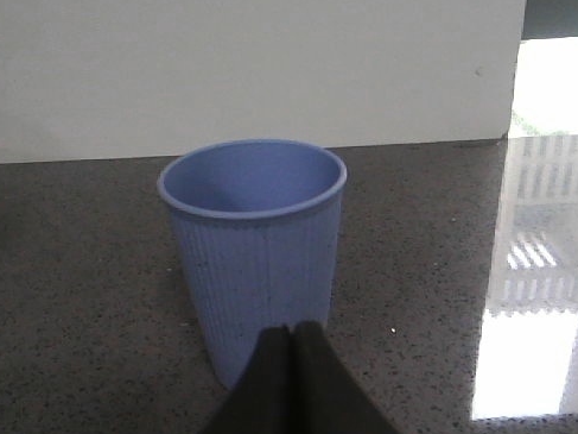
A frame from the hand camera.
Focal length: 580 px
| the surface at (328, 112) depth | 53 cm. |
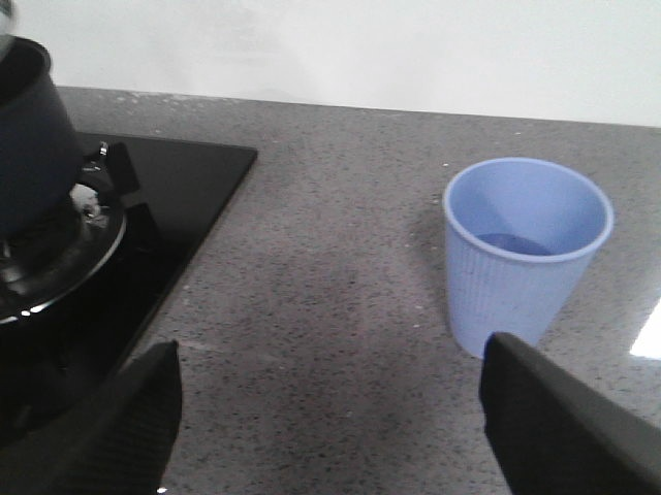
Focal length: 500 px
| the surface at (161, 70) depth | 57 cm. |
